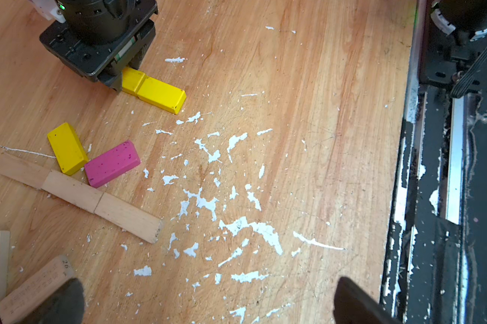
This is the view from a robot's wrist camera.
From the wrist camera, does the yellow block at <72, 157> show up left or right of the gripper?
left
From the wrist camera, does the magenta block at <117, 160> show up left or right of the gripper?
left
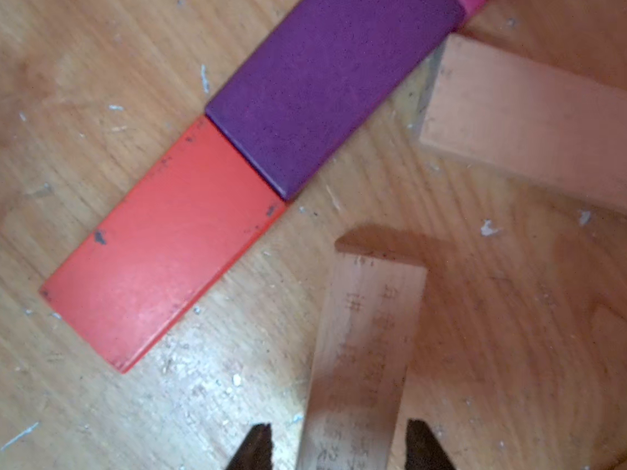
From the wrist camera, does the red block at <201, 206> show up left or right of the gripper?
left
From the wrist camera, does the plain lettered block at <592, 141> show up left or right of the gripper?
right
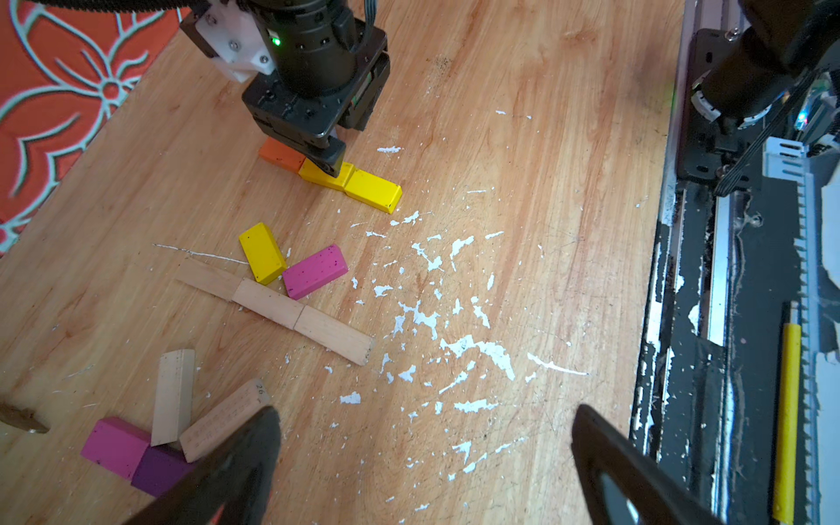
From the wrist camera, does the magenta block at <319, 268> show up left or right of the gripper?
left
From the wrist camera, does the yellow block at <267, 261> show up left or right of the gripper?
left
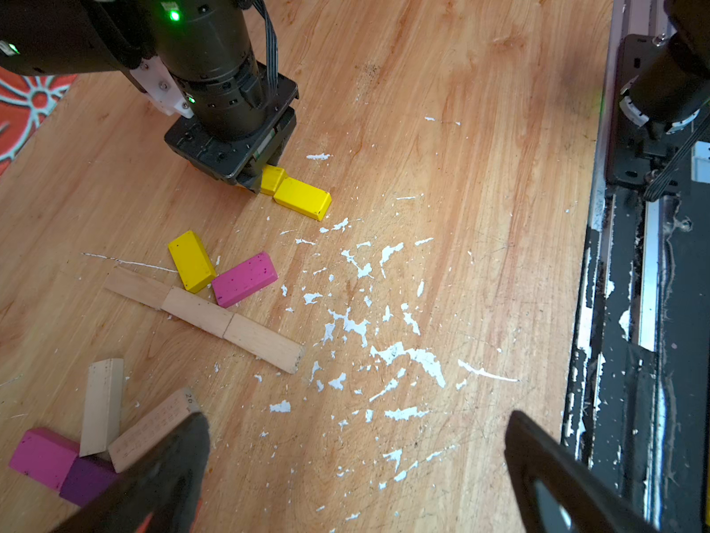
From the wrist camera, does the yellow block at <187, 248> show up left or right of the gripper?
left
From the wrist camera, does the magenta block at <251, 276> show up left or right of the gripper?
left
